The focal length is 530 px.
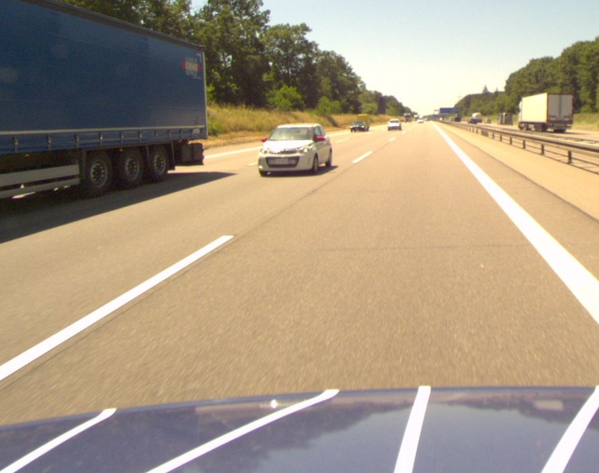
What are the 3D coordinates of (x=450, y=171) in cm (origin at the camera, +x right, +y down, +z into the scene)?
(447, -182, 1488)

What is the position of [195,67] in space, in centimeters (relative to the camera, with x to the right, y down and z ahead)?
(-308, -520, 1668)

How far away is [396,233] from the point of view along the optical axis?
7.54m

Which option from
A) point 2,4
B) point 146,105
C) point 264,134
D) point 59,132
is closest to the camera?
point 2,4

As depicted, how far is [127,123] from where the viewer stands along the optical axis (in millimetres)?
13460

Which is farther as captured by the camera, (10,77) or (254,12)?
(254,12)

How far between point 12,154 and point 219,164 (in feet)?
38.6

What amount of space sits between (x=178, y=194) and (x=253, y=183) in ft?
7.23

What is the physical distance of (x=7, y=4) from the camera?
9808 mm

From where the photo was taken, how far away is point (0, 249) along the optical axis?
8679mm

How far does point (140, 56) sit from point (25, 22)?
12.2 feet

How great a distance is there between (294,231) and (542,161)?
39.7ft

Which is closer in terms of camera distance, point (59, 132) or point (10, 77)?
point (10, 77)

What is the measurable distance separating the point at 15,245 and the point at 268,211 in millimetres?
3686

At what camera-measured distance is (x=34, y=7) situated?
402 inches

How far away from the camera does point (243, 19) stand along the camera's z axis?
212ft

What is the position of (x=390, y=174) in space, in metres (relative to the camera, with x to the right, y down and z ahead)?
(2.68, -1.74, 14.98)

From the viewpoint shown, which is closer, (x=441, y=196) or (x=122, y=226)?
(x=122, y=226)

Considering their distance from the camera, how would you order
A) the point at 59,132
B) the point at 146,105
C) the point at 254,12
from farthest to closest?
the point at 254,12 → the point at 146,105 → the point at 59,132

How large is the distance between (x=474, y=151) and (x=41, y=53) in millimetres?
17150

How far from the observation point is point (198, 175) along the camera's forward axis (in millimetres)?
17925

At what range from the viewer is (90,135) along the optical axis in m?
12.2

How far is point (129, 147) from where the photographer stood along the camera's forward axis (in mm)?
13623
